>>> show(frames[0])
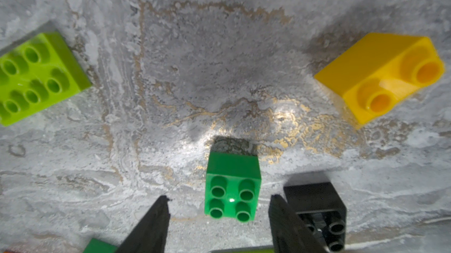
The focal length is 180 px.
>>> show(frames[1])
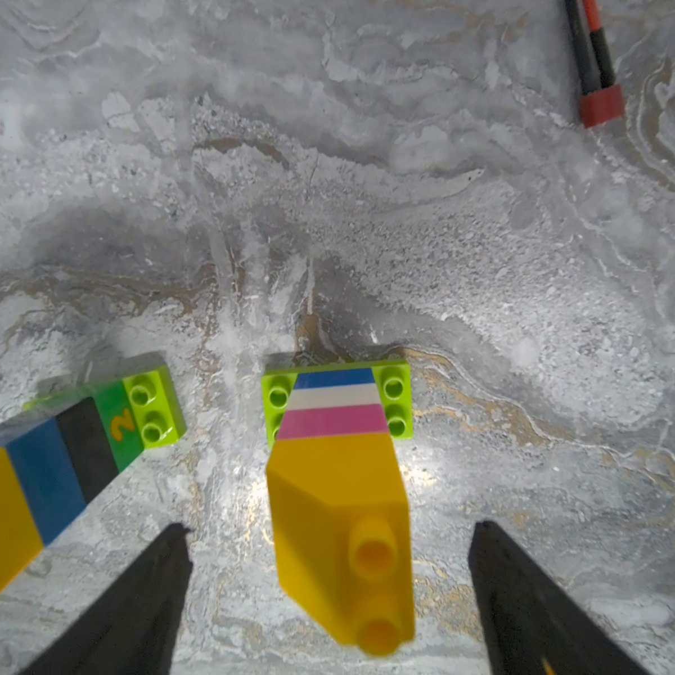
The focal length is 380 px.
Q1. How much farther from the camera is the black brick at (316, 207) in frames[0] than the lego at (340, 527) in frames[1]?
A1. 35mm.

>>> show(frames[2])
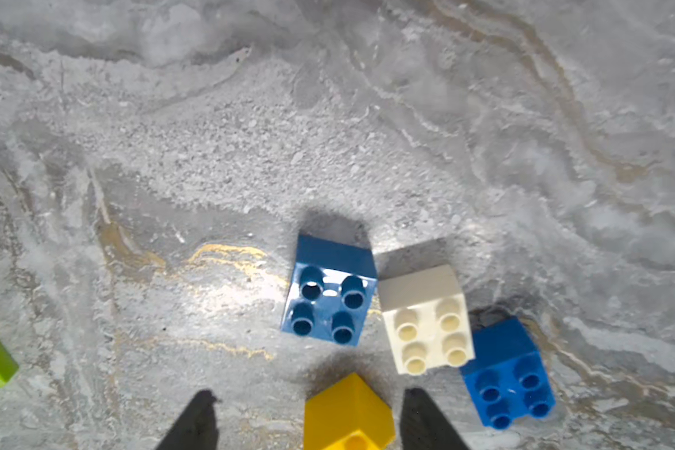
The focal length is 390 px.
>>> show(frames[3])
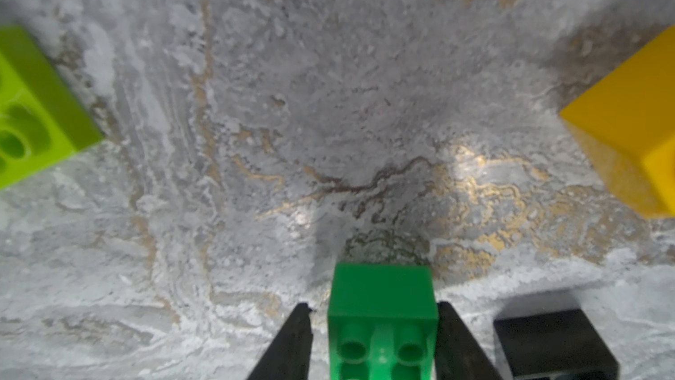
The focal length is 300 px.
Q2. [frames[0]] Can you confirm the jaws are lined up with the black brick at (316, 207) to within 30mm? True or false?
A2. False.

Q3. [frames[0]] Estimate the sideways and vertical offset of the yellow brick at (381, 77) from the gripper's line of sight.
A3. 59mm to the right, 66mm up.

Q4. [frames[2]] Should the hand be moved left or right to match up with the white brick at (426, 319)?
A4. Right.

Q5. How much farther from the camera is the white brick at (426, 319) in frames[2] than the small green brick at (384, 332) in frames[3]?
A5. 66mm.

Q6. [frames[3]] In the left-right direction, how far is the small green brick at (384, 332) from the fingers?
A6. 2mm to the right.

